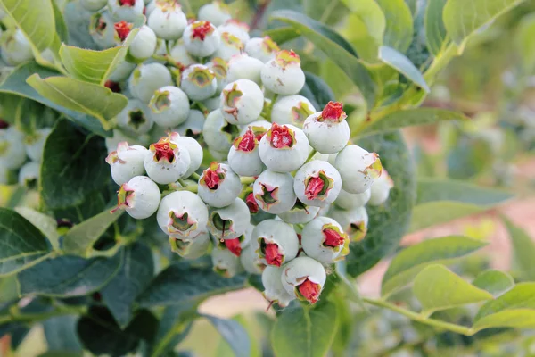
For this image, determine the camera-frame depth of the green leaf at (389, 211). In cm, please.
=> 28
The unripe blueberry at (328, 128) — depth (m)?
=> 0.22
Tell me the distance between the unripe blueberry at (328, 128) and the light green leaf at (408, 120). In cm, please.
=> 6
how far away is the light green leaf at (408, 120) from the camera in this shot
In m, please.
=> 0.27
